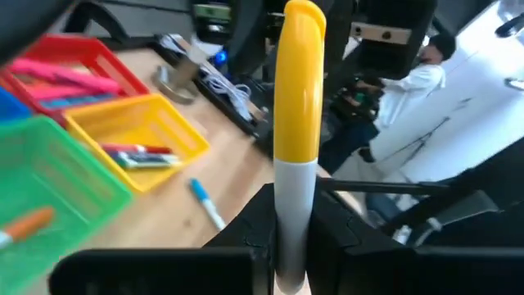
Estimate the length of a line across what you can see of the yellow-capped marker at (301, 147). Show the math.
Actual span: about 1.2 cm
Edge pixels: (275, 146), (318, 148)
Apparent span = sqrt((318 - 275)^2 + (148 - 146)^2) = 43 px
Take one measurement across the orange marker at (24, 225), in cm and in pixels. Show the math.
Actual span: about 1.6 cm
Edge pixels: (20, 217), (30, 234)
Apparent span = sqrt((30 - 20)^2 + (234 - 217)^2) = 20 px
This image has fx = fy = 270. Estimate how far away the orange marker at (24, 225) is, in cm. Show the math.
Distance = focal length * actual span / apparent span = 270 * 1.6 / 20 = 21.6 cm
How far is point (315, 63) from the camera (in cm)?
6.7
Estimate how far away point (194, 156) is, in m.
0.356
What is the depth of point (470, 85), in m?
3.736
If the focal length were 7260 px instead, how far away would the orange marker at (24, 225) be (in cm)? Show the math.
Distance = focal length * actual span / apparent span = 7260 * 1.6 / 20 = 580.8 cm
